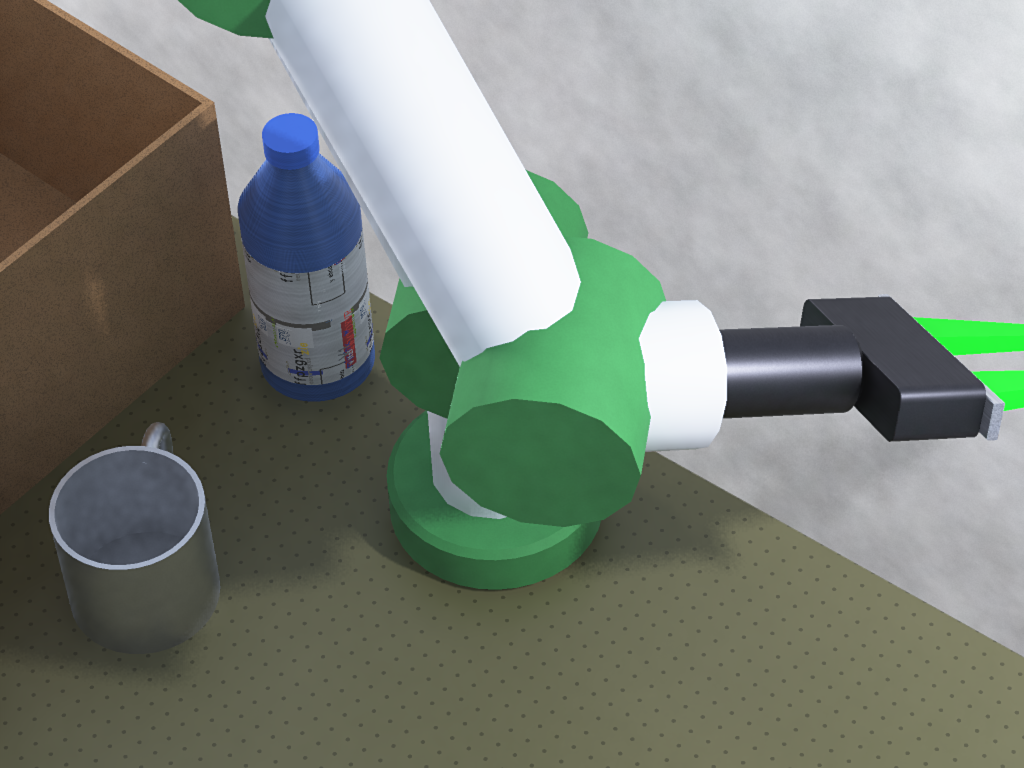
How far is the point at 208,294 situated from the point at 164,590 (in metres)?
0.225

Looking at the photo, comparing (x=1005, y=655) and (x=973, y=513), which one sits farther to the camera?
(x=973, y=513)

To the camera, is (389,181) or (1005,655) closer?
(389,181)

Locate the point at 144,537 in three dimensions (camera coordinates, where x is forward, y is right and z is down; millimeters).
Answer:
(1593, -204, 85)

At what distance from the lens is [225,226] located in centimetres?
164.6

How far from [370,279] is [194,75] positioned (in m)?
0.196

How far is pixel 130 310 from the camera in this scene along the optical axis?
5.289 feet

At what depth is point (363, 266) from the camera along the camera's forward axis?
5.274 ft

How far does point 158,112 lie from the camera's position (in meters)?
1.616

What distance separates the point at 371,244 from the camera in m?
2.075

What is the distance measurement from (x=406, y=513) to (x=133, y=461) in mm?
150

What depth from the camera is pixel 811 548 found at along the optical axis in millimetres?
1580

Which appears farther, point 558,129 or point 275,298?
point 558,129

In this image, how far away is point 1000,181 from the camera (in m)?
1.607

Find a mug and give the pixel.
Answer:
[135, 527]

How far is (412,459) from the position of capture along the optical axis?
1.583m

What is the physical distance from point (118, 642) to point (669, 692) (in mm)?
297

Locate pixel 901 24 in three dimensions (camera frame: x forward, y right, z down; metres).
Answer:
(1.574, 0.214, -0.198)
